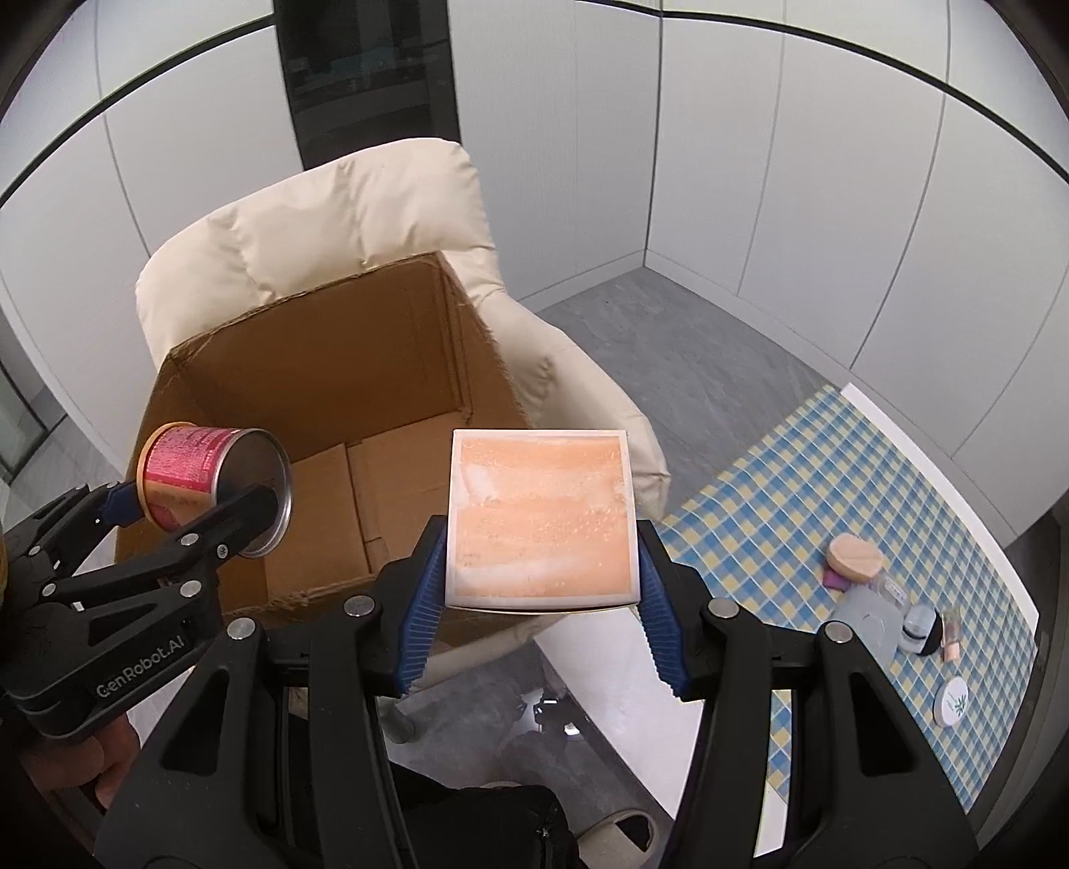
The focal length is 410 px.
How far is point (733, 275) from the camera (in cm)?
123.8
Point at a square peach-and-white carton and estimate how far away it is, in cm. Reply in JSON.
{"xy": [541, 515], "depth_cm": 10.5}
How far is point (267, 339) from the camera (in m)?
0.325
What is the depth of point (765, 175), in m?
0.924
